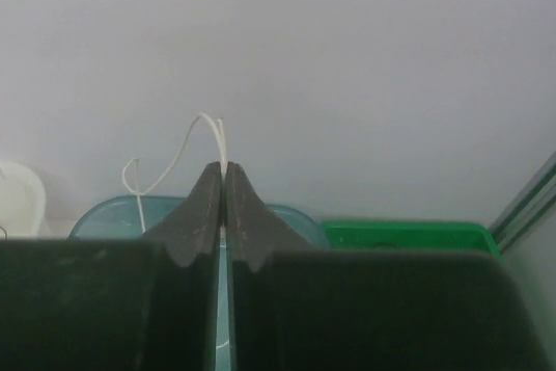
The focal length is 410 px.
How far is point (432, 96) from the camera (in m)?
0.44
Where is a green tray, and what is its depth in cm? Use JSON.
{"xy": [382, 235], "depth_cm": 60.7}
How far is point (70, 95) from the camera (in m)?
0.47
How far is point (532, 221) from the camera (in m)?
0.54
